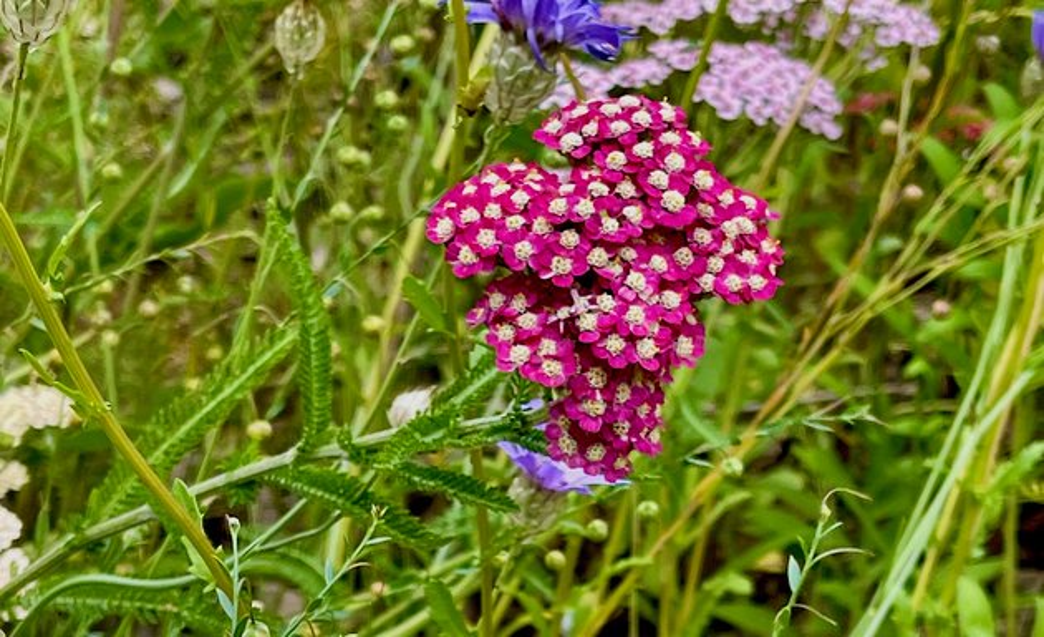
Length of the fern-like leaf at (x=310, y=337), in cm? 4.4 cm
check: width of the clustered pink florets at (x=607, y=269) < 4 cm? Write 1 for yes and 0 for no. 0
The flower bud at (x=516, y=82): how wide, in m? 0.012 m
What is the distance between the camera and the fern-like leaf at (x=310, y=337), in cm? 37.4 cm
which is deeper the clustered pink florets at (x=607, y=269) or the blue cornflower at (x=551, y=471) the blue cornflower
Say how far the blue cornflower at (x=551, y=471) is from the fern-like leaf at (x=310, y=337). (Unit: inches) 2.6 in
